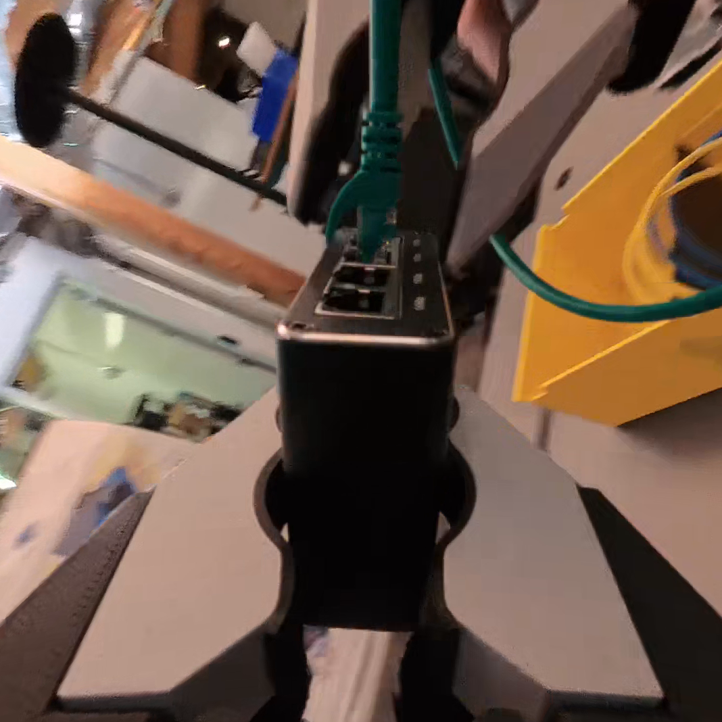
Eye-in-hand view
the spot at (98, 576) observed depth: 8 cm
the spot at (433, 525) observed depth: 9 cm
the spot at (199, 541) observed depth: 8 cm
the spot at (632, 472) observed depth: 45 cm
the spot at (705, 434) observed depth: 41 cm
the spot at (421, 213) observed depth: 140 cm
